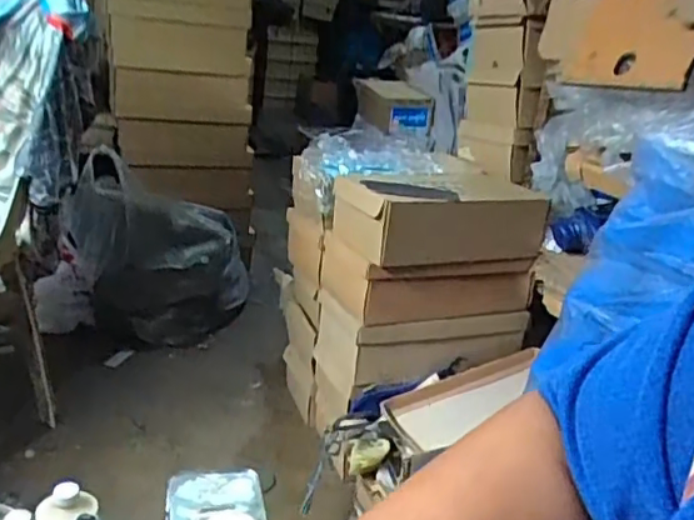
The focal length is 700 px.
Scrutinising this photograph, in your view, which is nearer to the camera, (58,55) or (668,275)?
(668,275)

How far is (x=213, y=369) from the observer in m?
1.471

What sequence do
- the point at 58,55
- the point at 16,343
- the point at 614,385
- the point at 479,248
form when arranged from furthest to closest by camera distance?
the point at 16,343, the point at 479,248, the point at 58,55, the point at 614,385

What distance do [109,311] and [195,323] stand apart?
0.195 metres

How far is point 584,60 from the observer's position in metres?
0.991

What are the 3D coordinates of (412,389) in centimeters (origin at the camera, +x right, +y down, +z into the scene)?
(10.5, 21.0, 112.9)

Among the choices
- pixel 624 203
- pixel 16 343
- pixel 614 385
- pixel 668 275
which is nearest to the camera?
pixel 614 385

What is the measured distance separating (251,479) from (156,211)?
891 mm

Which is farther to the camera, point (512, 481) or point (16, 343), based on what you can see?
point (16, 343)

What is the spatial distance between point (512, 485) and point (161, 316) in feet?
4.502

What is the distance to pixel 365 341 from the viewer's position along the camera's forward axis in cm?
108.7

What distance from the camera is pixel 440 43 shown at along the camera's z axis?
2.403 metres

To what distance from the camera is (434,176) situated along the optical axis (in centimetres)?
121.7

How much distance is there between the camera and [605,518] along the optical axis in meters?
0.278

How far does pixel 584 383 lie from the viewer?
12.01 inches

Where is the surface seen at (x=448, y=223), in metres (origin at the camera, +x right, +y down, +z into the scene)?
(0.153, -0.056, 1.055)

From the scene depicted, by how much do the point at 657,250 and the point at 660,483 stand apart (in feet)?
1.656

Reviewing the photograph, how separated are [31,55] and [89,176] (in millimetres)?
552

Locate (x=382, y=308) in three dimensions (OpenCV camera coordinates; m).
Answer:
(0.054, 0.074, 1.076)

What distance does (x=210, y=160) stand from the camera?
1.818 metres

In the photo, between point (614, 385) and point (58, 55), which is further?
point (58, 55)

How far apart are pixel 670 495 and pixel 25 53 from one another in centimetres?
109.9

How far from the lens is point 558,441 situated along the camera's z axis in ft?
1.008
